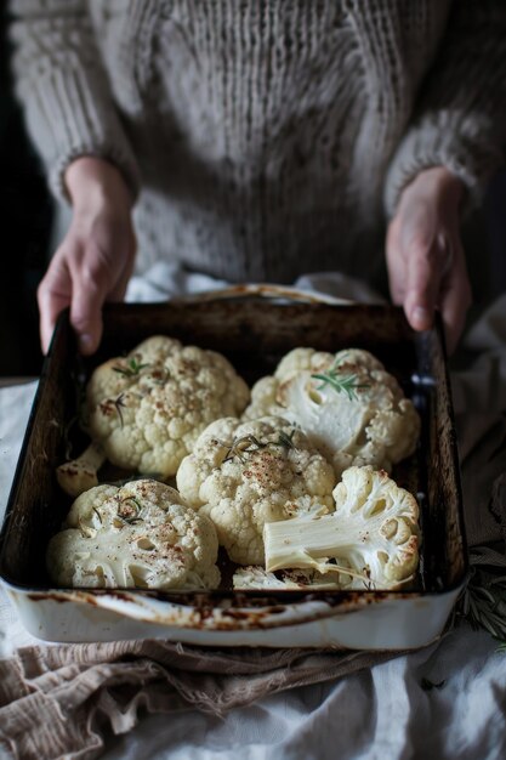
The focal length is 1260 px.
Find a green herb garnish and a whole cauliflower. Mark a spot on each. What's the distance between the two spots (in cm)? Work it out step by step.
Green herb garnish: at (255, 446), depth ~ 93.3 cm
Whole cauliflower: at (341, 406), depth ~ 97.9 cm
Offset across the image ~ 7.3 cm
Depth offset = 97.9 - 93.3 = 4.6 cm
Total distance = sqrt(offset across the image**2 + depth offset**2) = sqrt(7.3**2 + 4.6**2) = 8.6 cm
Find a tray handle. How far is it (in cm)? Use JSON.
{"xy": [263, 293], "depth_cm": 112.3}
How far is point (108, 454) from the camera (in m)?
0.989
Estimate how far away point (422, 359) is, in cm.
104.9
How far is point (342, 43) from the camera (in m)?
1.165
